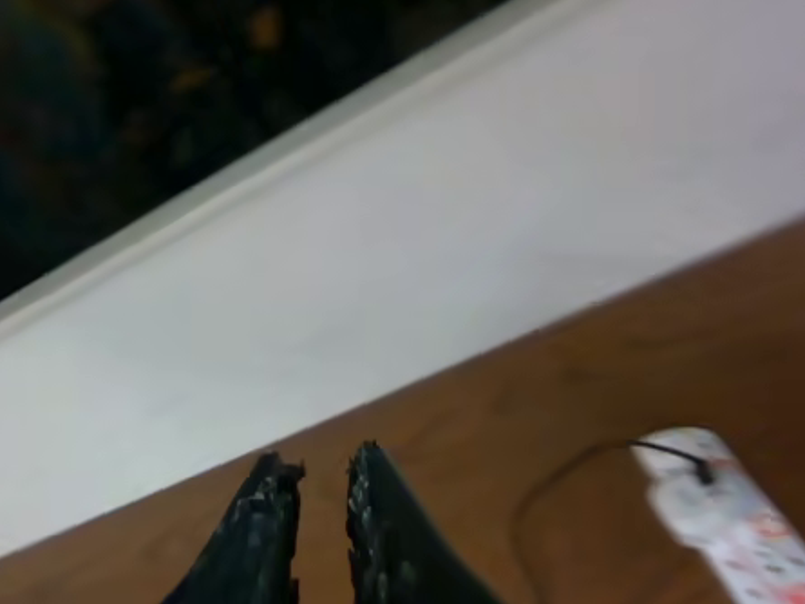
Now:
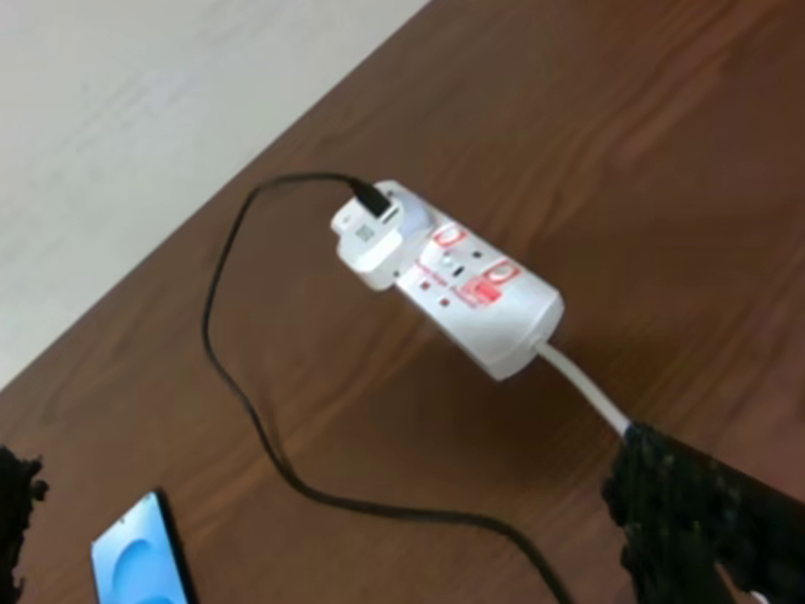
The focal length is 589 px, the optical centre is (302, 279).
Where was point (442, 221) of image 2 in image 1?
[764, 509]
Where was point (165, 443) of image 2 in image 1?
hidden
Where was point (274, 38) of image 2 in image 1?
[616, 241]
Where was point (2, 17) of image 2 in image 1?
[412, 200]
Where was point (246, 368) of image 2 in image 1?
[530, 539]
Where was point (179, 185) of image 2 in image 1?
[488, 334]
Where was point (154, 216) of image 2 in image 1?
[458, 352]
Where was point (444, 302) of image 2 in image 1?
[753, 593]
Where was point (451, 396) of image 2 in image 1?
out of view
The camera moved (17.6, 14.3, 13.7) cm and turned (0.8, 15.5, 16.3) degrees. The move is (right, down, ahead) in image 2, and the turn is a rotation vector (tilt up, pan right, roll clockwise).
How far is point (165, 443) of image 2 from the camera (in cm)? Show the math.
In image 1: hidden, so can't triangulate
Estimated depth: about 49.4 cm
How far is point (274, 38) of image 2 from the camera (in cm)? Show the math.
In image 1: (616, 241)
Lens distortion: small
Corrected for the turn = (616, 241) rotated by (-0.8, -15.5, -16.3) degrees = (416, 195)
Shift in y = 195 - 38 = 157 px
Pixels from centre = 195 - 279 = -84 px
Depth = (focal length * move down - pixels from centre * move ahead) / shift = (589 * 14.3 - (-84) * 13.7) / 157 = (8422.7 - (-1150.8)) / 157 = 9573.5 / 157 = 61.0 cm
